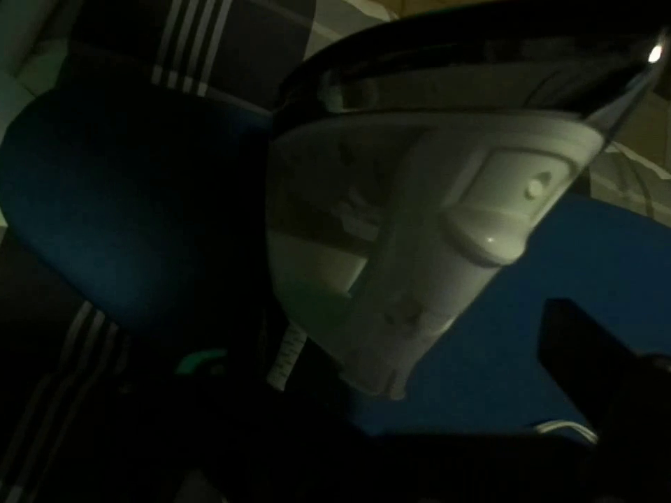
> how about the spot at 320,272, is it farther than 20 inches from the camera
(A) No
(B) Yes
A
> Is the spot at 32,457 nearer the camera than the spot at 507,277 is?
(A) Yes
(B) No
A
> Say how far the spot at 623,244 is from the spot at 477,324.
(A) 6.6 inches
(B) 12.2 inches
A
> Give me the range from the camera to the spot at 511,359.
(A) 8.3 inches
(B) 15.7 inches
B
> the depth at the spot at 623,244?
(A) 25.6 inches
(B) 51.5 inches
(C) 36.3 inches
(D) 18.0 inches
D
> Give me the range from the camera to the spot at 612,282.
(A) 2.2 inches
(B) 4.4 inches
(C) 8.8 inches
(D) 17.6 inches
D
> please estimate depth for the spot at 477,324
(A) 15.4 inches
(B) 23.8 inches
A
